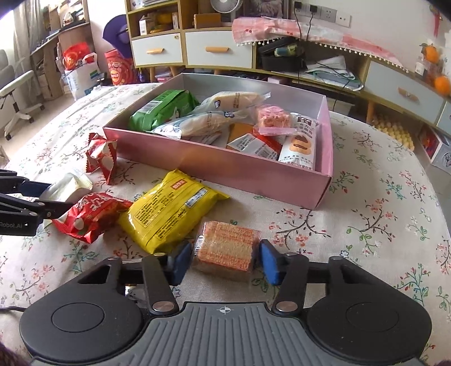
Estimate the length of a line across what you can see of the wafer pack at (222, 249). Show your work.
True span ≈ 4.0 cm
Edge pixels: (194, 242), (256, 258)
Span in pixels = √((256 - 194)² + (258 - 242)²) = 64 px
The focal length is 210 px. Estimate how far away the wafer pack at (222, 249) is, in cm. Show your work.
Distance = focal length × true span / span in pixels = 210 × 4.0 / 64 = 13.1 cm
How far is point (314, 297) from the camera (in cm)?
13.2
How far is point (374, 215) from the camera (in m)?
0.181
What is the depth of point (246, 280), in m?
0.142
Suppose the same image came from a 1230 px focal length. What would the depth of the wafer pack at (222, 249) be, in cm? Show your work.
Distance = focal length × true span / span in pixels = 1230 × 4.0 / 64 = 76.9 cm
